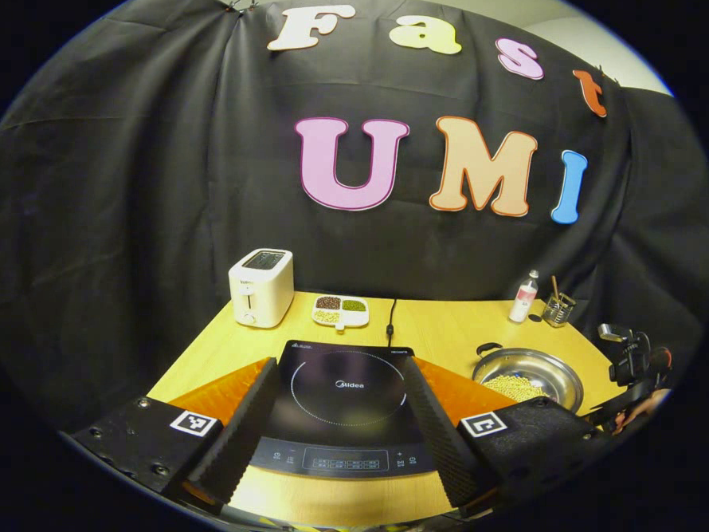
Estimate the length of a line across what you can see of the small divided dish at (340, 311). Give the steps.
Real span: about 15.6 cm
Edge pixels: (311, 313), (369, 313)
Span in the image = 369 - 311 = 58 px
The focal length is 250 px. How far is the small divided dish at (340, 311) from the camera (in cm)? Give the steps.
Depth = focal length * real span / span in the image = 250 * 15.6 / 58 = 67.2 cm
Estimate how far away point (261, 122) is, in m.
0.624
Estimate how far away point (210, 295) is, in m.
0.766
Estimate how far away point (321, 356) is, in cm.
43.9
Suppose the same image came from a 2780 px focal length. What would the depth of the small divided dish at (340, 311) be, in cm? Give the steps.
Depth = focal length * real span / span in the image = 2780 * 15.6 / 58 = 747.7 cm
